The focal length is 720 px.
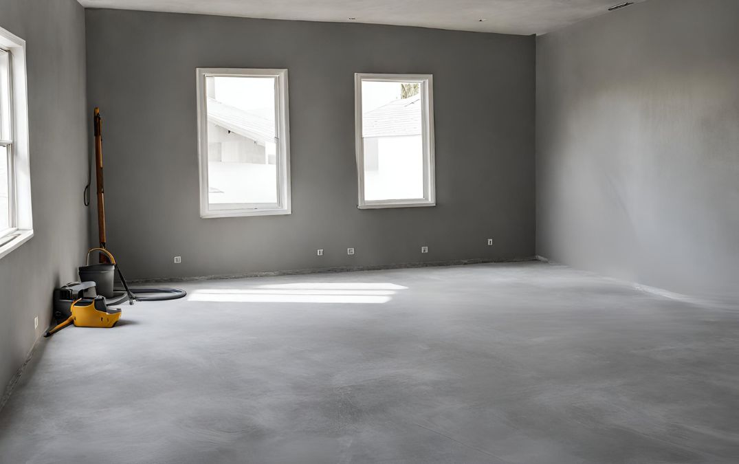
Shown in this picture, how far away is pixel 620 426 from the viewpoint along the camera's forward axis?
349cm

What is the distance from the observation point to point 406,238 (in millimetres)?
8867

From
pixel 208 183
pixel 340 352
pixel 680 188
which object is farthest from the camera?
pixel 208 183

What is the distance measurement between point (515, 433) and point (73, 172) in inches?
196

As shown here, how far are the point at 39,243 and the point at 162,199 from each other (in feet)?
8.63

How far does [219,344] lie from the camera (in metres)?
5.16

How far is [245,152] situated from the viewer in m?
8.17

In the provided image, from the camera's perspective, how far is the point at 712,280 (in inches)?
255

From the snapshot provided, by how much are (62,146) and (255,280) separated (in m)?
2.62

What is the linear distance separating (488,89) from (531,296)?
322cm

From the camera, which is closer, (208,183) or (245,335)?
(245,335)

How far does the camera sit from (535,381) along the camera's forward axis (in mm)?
4207

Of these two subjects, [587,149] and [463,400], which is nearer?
[463,400]

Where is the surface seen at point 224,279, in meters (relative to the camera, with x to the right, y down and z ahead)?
(-1.63, 0.53, 8.03)

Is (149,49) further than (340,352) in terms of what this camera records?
Yes

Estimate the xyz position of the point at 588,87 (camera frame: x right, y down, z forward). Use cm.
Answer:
(250, -165, 818)

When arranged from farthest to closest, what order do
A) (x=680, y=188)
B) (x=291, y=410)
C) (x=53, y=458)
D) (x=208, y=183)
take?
(x=208, y=183)
(x=680, y=188)
(x=291, y=410)
(x=53, y=458)

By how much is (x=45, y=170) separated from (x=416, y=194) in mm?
4624

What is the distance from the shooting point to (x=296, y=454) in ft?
10.5

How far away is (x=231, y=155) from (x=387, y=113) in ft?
6.45

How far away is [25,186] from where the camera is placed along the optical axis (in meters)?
4.96

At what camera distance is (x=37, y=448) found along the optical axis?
3268 millimetres

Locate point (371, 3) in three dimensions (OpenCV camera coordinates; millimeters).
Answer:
(21, -2330, 7293)
